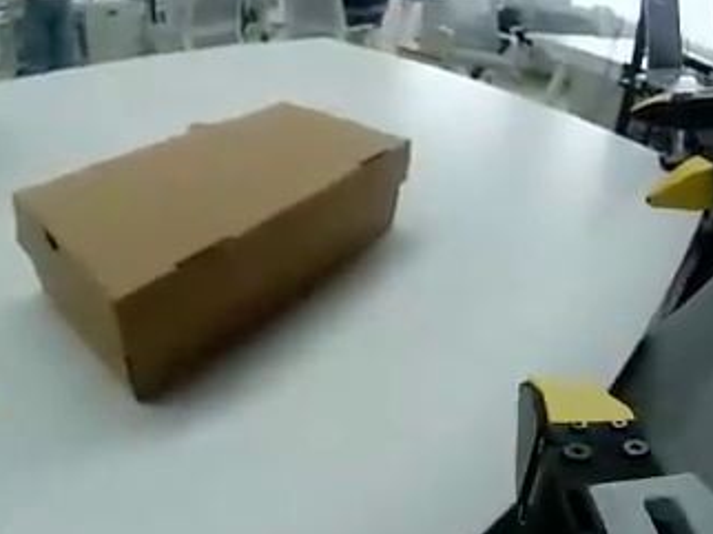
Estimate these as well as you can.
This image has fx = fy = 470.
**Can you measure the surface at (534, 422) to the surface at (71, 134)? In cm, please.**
69.9 centimeters

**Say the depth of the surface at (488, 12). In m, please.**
3.525 meters

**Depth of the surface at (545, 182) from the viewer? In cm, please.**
59.5 centimeters

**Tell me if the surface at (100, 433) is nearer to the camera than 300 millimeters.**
yep

